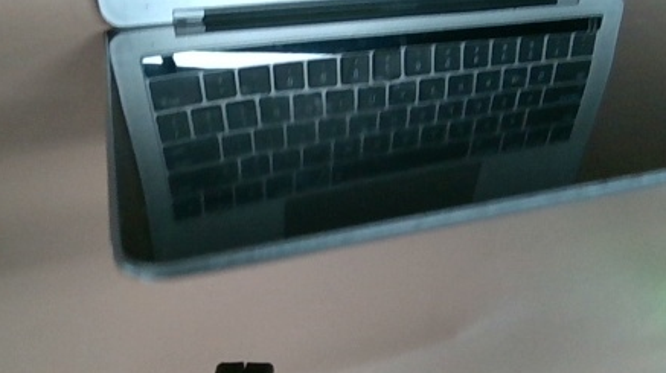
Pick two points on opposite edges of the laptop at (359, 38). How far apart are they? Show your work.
True size: about 23.3 cm
Edge pixels: (108, 38), (614, 38)
Size in the image = 614 - 108 = 506 px
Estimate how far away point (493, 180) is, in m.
0.149
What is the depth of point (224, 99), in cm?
19.2
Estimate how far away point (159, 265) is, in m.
0.106
